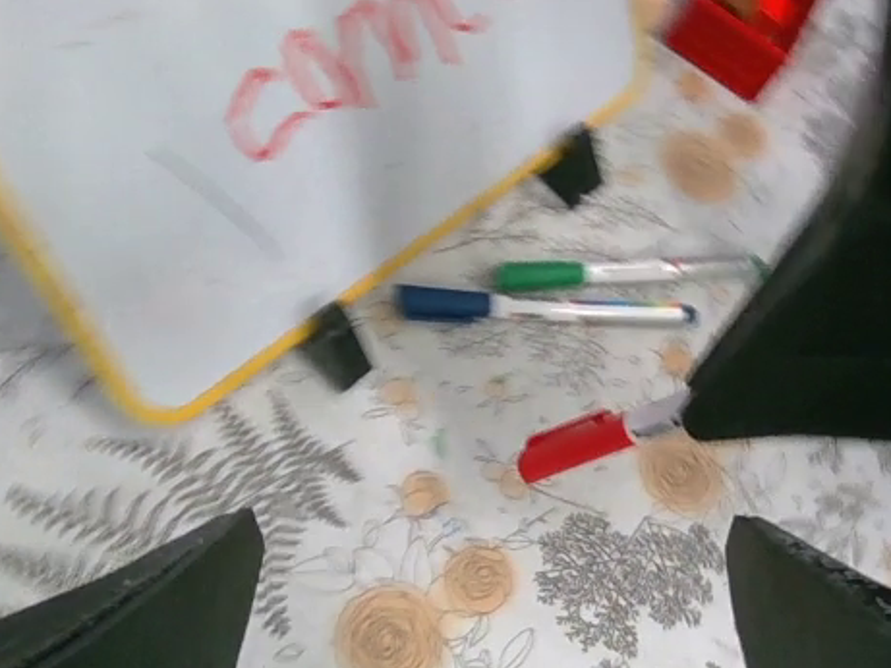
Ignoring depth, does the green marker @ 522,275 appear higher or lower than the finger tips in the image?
Higher

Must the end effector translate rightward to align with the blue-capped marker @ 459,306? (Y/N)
N

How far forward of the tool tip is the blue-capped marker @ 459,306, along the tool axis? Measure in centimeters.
18.3 centimeters

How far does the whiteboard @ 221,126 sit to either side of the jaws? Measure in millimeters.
88 millimeters left

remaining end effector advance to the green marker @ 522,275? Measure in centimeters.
20.6 centimeters

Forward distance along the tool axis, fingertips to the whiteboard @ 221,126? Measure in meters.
0.164 meters

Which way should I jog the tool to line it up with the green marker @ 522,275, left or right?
Right

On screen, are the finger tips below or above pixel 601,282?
Below

